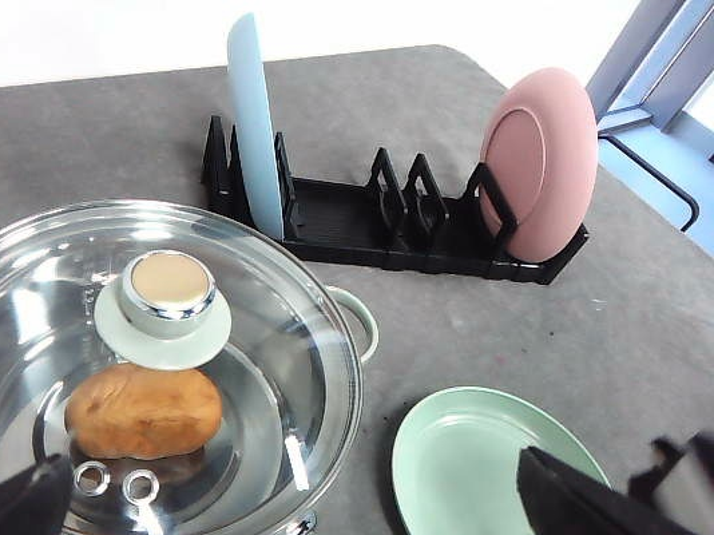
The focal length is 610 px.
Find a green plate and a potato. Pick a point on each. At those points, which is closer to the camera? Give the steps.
Green plate: pixel (463, 438), depth ≈ 53.9 cm
Potato: pixel (127, 411), depth ≈ 36.2 cm
Depths: 36.2 < 53.9
Closer to the camera: potato
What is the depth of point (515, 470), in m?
0.53
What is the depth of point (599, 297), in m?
0.73
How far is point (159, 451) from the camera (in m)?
0.38
